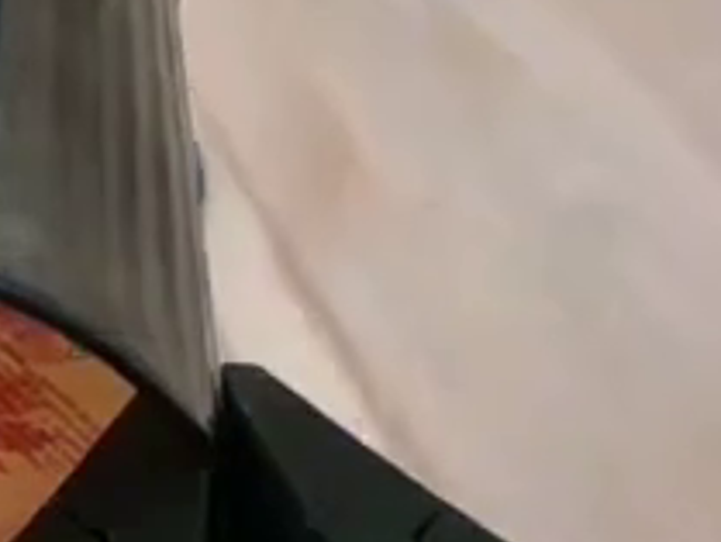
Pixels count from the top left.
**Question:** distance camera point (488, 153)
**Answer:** Close to 44.1 cm.

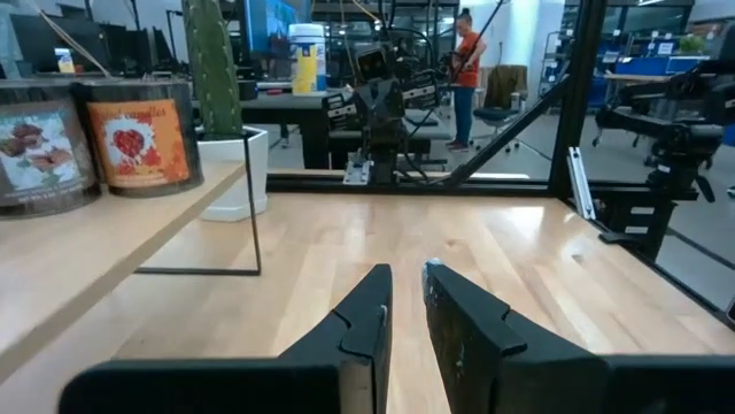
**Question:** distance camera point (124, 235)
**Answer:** Close to 23.6 cm.

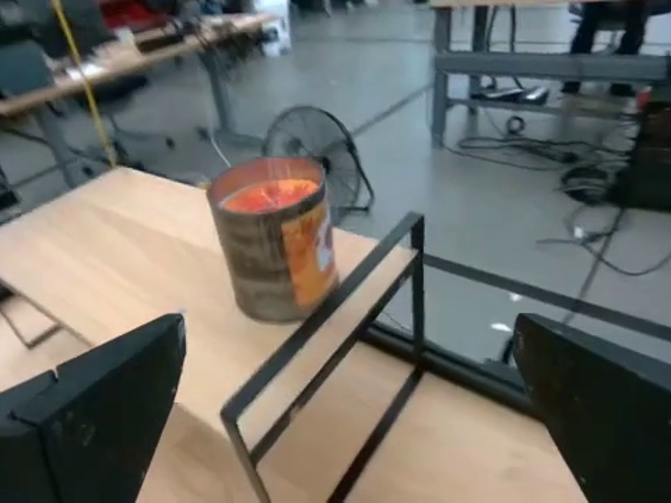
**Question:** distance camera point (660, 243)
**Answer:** Close to 191.5 cm.

